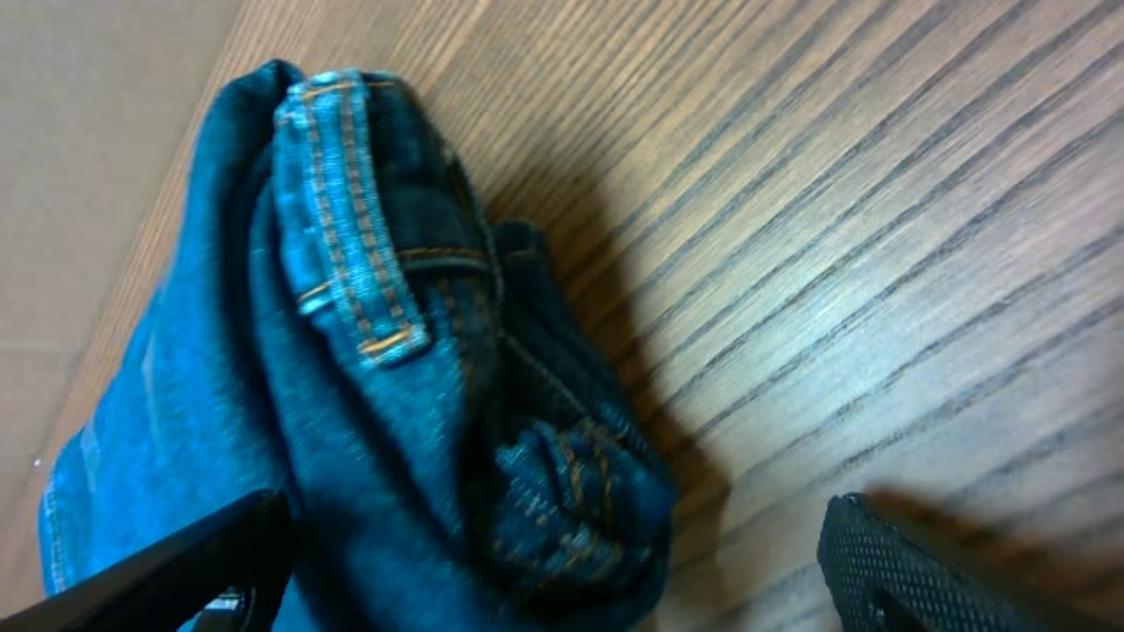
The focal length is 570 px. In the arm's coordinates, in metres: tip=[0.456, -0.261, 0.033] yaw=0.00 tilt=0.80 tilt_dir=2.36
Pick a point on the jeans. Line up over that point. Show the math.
Jeans: pixel (364, 371)
Going straight down, the gripper lands at: (555, 522)
Error right in the image ≈ -0.027 m
Error up in the image ≈ 0.025 m
Image right, in the arm's axes = (cos(yaw), sin(yaw)) = (cos(0.00), sin(0.00)) = (1.000, 0.000)
Image up, in the arm's axes = (-sin(yaw), cos(yaw)) = (0.000, 1.000)
Move = error right × image right + error up × image up = -0.027 × (1.000, 0.000) + 0.025 × (0.000, 1.000) = (-0.027, 0.025) m
New position = tip + move = (0.456, -0.261) + (-0.027, 0.025) = (0.429, -0.236) m
Distance to move = √((-0.027)² + 0.025²) = 0.037 m
Already lined up (within 0.02 m)? 0.037 ≥ 0.02, so no
